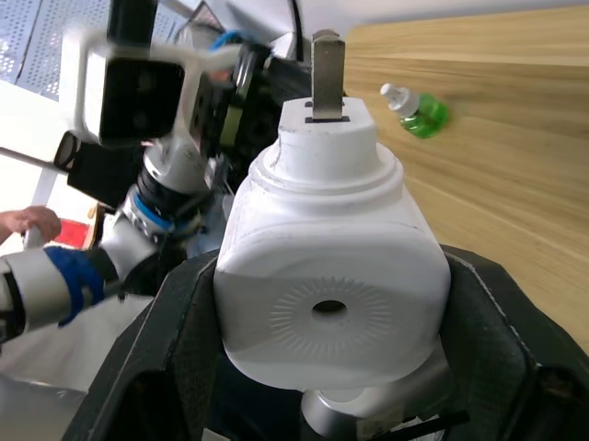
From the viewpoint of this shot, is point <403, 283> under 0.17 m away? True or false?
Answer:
True
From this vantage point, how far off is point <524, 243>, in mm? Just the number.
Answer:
285
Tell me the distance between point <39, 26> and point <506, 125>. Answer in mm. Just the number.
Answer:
1338
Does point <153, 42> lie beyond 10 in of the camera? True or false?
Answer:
False
